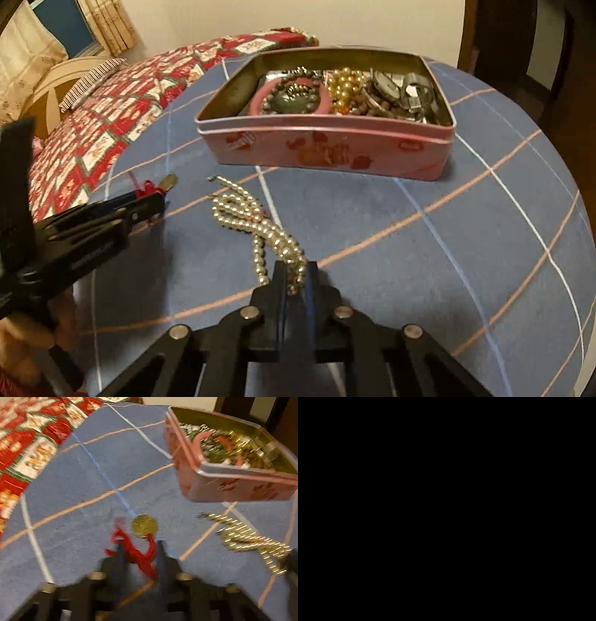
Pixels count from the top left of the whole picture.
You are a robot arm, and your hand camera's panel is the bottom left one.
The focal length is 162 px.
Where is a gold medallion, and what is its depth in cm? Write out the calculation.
Location: (144, 526)
Edge pixels: (131, 526), (158, 526)
Size in the image = 158 - 131 = 27 px
Real size ≈ 2.4 cm
Depth = focal length · real size / size in the image = 162 · 2.4 / 27 = 14.4 cm
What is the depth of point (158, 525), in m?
0.14
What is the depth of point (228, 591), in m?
0.07
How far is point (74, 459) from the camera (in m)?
0.18
